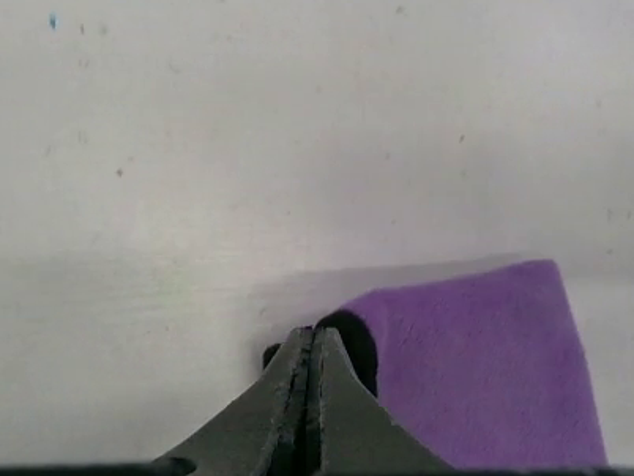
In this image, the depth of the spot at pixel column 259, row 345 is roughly 248 mm.
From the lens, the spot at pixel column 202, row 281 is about 244 mm away.
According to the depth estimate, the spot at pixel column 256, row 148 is 262 mm from the camera.
